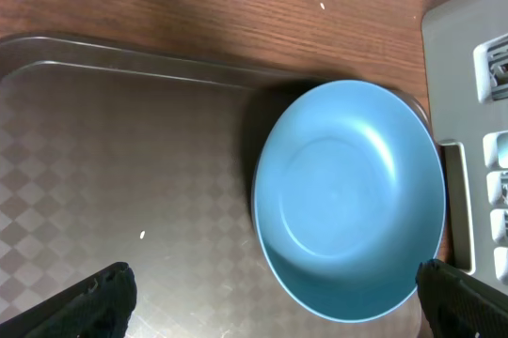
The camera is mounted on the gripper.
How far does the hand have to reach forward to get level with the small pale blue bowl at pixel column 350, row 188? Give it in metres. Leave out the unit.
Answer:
0.200
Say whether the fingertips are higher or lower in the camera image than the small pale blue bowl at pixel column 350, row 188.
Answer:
lower
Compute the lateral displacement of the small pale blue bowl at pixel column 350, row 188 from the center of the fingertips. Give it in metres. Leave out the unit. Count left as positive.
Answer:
-0.077
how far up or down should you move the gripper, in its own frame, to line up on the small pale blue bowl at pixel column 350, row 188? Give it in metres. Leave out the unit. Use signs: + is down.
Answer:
0.081
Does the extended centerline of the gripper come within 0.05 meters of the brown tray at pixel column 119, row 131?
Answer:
no
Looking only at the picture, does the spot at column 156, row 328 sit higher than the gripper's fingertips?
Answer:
no
